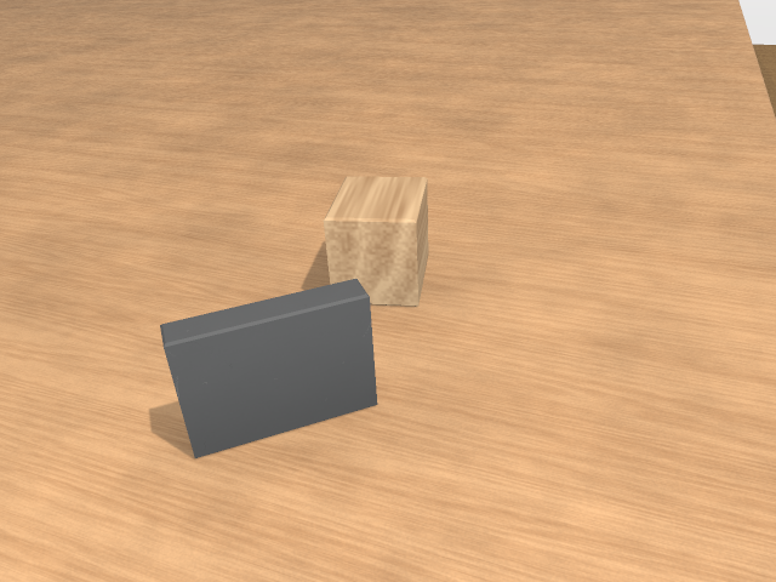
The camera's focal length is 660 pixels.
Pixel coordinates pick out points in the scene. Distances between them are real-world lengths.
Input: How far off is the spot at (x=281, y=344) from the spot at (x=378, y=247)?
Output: about 8 centimeters
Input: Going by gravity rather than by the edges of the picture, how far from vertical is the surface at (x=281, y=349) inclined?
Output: about 0°
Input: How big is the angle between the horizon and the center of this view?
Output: about 32°
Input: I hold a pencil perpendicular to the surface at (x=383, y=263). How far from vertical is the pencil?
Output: about 90°
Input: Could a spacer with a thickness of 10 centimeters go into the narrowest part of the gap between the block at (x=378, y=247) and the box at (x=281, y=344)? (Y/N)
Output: N
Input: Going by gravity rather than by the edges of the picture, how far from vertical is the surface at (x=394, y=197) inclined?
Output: about 90°
